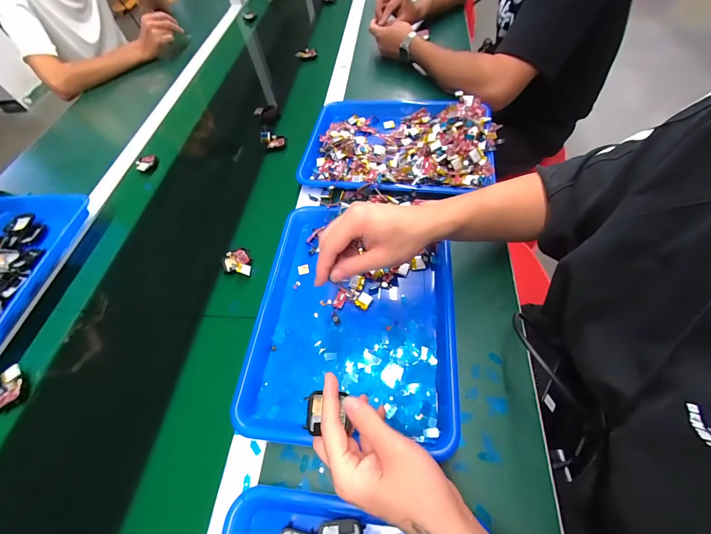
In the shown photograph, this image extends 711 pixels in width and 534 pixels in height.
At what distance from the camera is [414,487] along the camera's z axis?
223 millimetres

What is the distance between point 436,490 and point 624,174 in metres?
0.321

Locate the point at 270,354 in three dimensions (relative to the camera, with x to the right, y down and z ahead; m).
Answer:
(-0.110, 0.113, 0.404)

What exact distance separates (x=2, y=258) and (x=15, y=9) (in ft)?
2.322

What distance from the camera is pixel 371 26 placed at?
734mm

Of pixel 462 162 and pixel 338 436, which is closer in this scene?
pixel 338 436

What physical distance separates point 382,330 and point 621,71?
1754mm

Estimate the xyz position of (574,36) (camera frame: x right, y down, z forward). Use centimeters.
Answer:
(40.3, -42.4, 57.6)

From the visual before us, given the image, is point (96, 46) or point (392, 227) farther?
point (96, 46)

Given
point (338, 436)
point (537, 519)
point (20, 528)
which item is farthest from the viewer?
point (20, 528)

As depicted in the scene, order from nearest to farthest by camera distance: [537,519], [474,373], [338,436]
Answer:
[338,436]
[537,519]
[474,373]

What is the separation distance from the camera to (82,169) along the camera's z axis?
3.612ft

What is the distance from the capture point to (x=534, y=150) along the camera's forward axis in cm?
84.9

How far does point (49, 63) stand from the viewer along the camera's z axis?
0.812 metres

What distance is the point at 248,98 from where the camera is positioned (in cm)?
126.9

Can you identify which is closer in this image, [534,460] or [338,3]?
[534,460]

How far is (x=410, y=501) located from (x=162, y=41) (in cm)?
116.4

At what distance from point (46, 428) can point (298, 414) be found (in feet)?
2.486

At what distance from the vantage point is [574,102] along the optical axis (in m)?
0.743

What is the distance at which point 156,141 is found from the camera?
1.200 m

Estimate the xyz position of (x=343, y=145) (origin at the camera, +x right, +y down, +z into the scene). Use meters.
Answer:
(-0.023, -0.224, 0.581)

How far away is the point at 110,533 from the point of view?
2.228 ft

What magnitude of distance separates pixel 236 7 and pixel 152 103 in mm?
406
